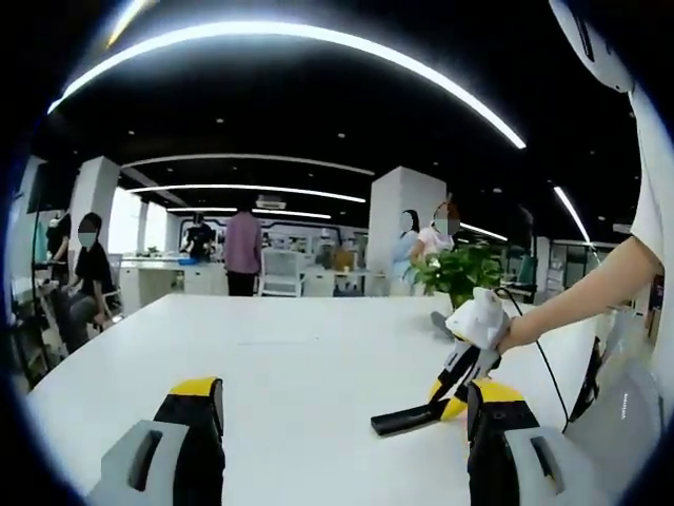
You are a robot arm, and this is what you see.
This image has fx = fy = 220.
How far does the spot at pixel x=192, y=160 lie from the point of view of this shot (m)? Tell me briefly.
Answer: It's about 2.32 m away.
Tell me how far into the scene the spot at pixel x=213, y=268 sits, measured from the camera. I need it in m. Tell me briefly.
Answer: 2.05 m.
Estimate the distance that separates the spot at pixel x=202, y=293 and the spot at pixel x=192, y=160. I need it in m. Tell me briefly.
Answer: Approximately 1.98 m.
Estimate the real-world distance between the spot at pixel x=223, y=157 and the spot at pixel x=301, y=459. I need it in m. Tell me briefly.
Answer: I'd say 3.22 m.
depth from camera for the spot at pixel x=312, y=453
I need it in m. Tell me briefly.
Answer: About 0.21 m from the camera.
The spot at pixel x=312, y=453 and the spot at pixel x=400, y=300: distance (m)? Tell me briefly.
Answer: Around 1.06 m, point to point.
